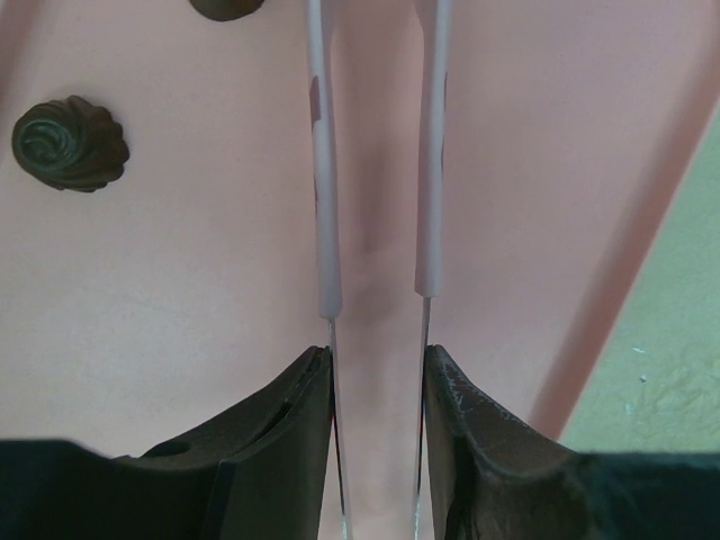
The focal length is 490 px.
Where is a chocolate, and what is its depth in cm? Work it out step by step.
Position in the image: (70, 151)
Opposite edges: (52, 185), (89, 102)
Span in the image = √((89 - 52)² + (185 - 102)²) = 91 px
Physical span ≈ 2.7 cm
Depth = focal length · physical span / span in the image = 490 · 2.7 / 91 = 14.5 cm
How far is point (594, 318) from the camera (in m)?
0.189
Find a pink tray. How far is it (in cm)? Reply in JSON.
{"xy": [120, 300], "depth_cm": 16.0}
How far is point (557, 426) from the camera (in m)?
0.190
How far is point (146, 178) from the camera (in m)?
0.156
